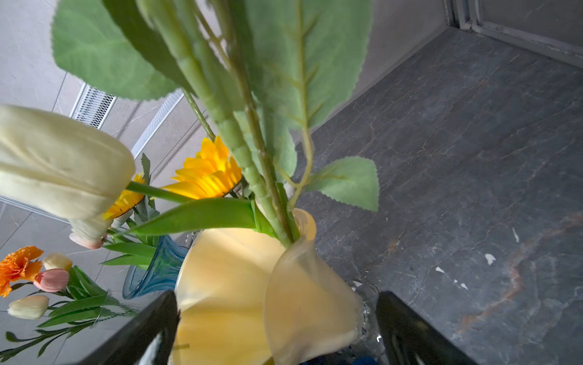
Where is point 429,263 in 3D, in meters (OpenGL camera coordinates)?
(0.185, -0.094, -0.253)

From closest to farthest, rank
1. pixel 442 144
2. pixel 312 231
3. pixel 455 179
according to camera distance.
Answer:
pixel 312 231, pixel 455 179, pixel 442 144

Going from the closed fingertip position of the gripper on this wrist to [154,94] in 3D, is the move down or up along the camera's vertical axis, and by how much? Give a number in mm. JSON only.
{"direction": "up", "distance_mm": 79}

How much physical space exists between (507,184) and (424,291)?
0.498 feet

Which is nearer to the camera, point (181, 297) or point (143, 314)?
point (143, 314)

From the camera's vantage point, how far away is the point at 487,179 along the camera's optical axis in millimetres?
253

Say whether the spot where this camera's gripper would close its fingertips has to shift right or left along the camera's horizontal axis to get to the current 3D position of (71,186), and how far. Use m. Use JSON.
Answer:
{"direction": "left", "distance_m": 0.082}

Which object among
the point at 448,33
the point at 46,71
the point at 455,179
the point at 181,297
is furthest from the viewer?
the point at 46,71

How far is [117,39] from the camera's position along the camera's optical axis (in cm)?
6.1

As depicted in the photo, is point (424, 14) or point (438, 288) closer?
point (438, 288)

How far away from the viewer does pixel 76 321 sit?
38.7 cm

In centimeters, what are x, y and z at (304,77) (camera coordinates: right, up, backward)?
(0.8, 3.3, -6.8)

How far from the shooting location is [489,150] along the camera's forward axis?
266 millimetres

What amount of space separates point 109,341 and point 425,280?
0.990 feet

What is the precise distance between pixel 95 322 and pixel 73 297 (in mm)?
64

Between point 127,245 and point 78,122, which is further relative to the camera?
point 127,245

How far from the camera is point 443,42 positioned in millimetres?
395

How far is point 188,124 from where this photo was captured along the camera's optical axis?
21.38 inches

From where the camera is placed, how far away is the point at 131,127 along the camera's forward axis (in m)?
0.541

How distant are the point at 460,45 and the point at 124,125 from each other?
0.759 metres

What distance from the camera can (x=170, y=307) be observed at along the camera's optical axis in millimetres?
84

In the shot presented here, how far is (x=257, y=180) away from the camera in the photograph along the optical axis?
85 millimetres

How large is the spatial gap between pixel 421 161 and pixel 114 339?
0.381 meters

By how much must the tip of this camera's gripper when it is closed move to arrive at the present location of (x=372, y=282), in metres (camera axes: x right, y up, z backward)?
(0.128, -0.080, -0.191)

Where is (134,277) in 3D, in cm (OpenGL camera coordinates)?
(-22.5, -13.5, -31.2)

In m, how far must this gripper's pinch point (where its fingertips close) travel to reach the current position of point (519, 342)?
0.247

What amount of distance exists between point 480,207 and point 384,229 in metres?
0.112
